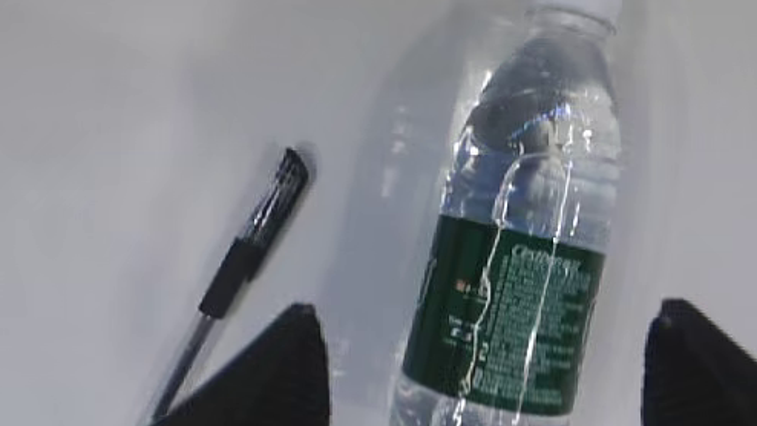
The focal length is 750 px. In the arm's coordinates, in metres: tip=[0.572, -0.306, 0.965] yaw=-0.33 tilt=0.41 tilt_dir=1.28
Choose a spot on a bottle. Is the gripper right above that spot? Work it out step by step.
Bottle: pixel (526, 271)
Going straight down, the gripper lands at: (483, 238)
Gap right in the picture ≈ 0.014 m
Gap up in the picture ≈ -0.010 m
Picture right, in the arm's axes = (cos(yaw), sin(yaw)) = (cos(-0.33), sin(-0.33)) = (0.946, -0.324)
Picture up, in the arm's axes = (-sin(yaw), cos(yaw)) = (0.324, 0.946)
Move = gap right × picture right + gap up × picture up = 0.014 × (0.946, -0.324) + (-0.010) × (0.324, 0.946) = (0.010, -0.014) m
Target = tip + move = (0.572, -0.306) + (0.010, -0.014) = (0.582, -0.320) m
Distance to move = √(0.010² + (-0.014)²) = 0.017 m
Lined up (within 0.02 m)? 0.017 < 0.02, so yes
